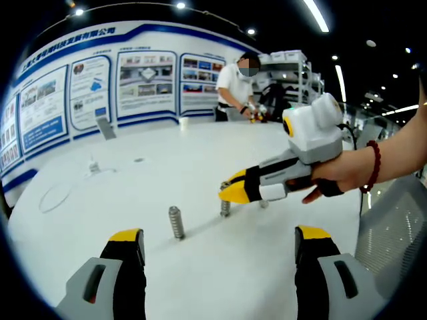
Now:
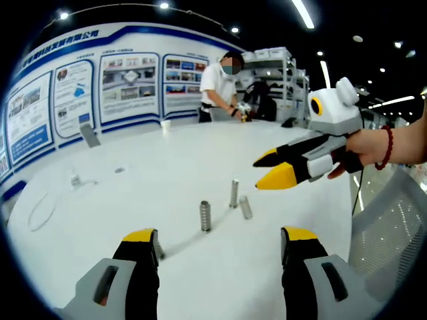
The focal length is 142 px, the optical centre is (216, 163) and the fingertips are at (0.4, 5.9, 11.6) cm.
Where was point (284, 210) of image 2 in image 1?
[297, 206]
